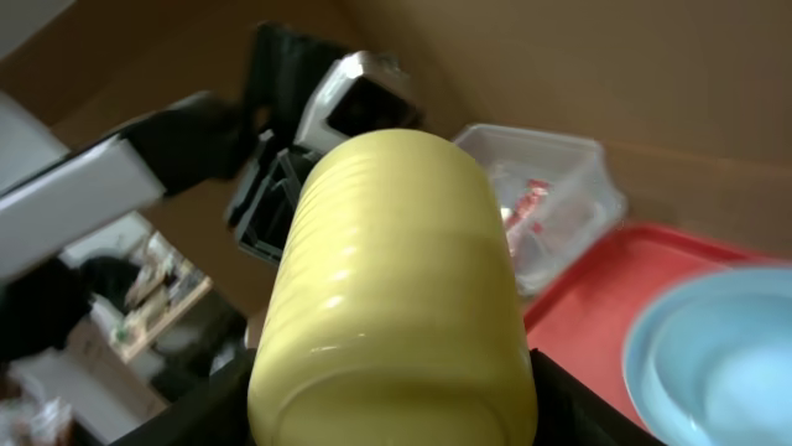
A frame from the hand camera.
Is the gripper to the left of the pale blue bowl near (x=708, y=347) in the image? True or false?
True
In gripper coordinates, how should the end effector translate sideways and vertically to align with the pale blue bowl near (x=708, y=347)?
26.6 centimeters right and 16.4 centimeters down.
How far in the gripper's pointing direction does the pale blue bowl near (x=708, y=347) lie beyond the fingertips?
19.2 centimeters forward.
